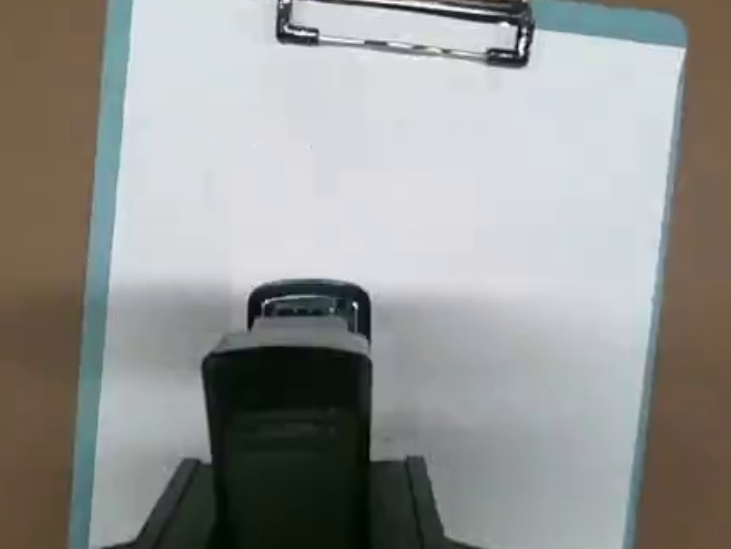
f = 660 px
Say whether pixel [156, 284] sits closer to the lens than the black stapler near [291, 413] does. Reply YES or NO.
NO
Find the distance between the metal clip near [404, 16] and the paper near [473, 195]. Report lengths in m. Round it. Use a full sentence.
Going straight from the metal clip near [404, 16] to the paper near [473, 195] covers 0.07 m.
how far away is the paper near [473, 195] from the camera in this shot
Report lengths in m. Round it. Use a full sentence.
The paper near [473, 195] lies at roughly 0.25 m from the camera.
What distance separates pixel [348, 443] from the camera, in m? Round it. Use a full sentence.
The camera sees pixel [348, 443] at a depth of 0.12 m.
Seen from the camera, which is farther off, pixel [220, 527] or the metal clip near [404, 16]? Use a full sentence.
Of pixel [220, 527] and the metal clip near [404, 16], the more remote from the camera is the metal clip near [404, 16].
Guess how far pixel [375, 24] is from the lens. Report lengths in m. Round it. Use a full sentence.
The distance from the camera to pixel [375, 24] is 0.25 m.
